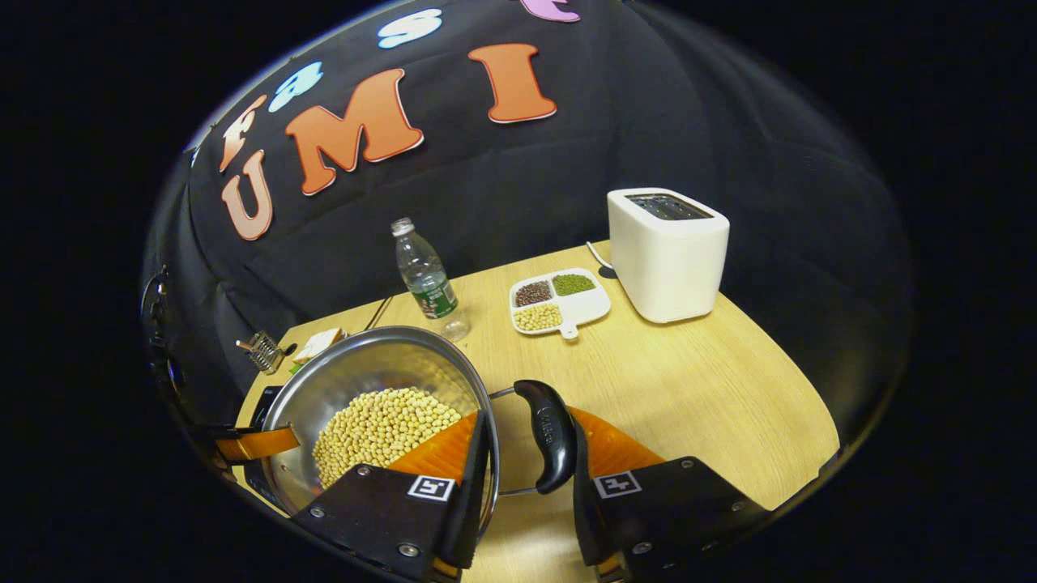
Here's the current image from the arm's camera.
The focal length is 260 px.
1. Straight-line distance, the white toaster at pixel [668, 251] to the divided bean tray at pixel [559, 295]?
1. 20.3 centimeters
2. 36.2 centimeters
1
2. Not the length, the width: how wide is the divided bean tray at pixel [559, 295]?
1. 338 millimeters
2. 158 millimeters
2
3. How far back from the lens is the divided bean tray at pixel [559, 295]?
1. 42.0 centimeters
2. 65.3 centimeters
1
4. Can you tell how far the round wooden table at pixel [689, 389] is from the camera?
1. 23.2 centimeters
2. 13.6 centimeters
1
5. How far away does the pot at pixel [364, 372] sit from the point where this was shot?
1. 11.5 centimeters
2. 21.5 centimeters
2
